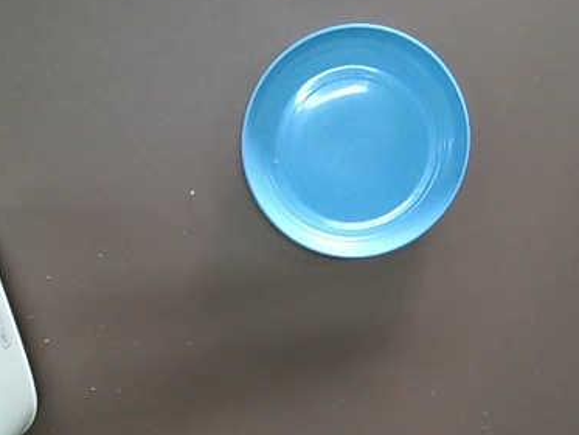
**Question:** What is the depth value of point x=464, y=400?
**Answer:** 0.594 m

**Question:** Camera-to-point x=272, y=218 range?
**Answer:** 0.534 m

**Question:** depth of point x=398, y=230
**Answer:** 0.547 m

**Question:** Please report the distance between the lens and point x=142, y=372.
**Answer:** 0.568 m

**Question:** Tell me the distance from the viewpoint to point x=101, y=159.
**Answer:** 0.541 m

